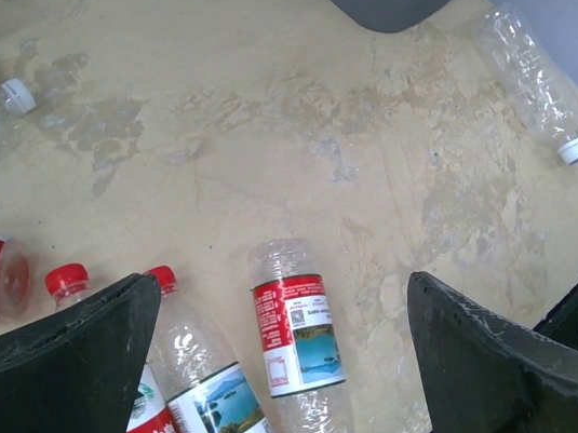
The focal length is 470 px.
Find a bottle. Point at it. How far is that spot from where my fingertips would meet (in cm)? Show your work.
Where the fingertips would meet: at (281, 281), depth ≈ 14.8 cm
Bottle: at (306, 376), depth ≈ 36.1 cm
Forward = object depth - fingertip depth = 36.1 - 14.8 = 21.3 cm
Right of the fingertips ≈ 0.8 cm
Down from the fingertips ≈ 10.9 cm
Total distance = sqrt(forward^2 + right^2 + down^2) = sqrt(21.3^2 + 0.8^2 + 10.9^2) = 23.9 cm
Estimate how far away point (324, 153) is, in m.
0.510
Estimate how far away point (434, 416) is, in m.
0.119
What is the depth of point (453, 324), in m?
0.105
